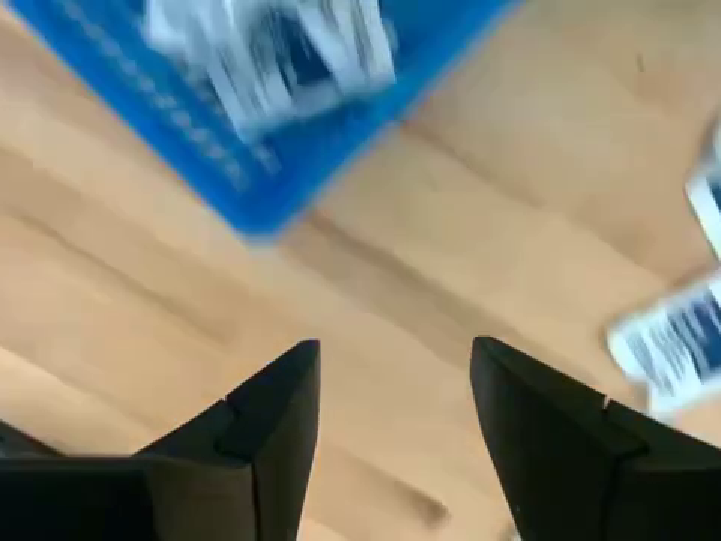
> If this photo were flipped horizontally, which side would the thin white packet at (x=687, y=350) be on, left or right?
Left
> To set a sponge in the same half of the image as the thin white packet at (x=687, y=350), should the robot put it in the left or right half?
Right
